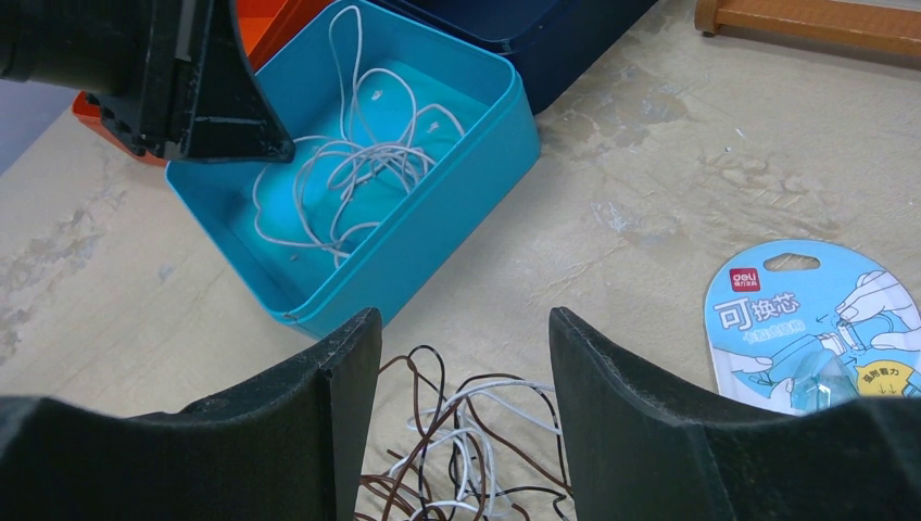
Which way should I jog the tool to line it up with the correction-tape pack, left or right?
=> right
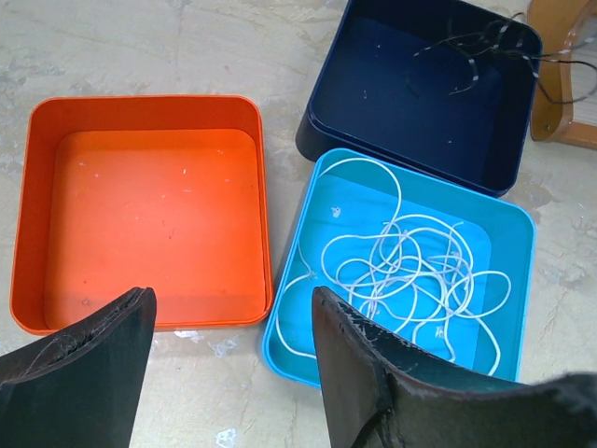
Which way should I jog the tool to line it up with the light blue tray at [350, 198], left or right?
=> right
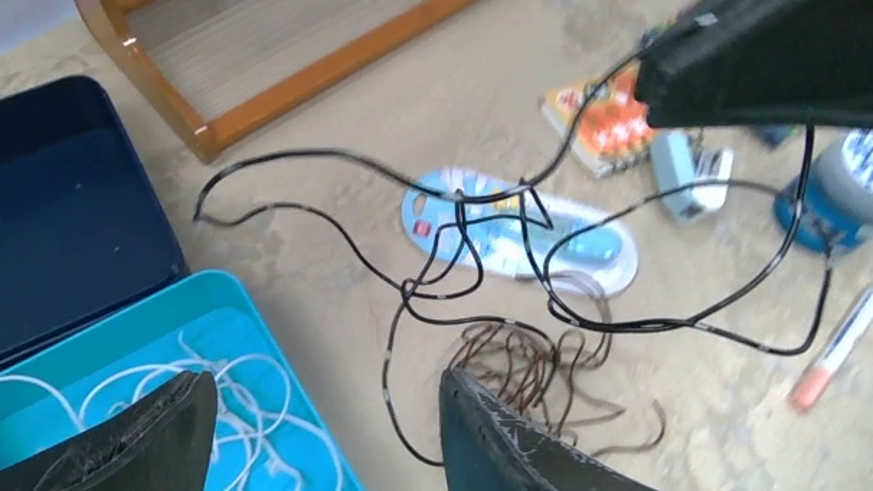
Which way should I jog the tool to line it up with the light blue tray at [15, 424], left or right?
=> left
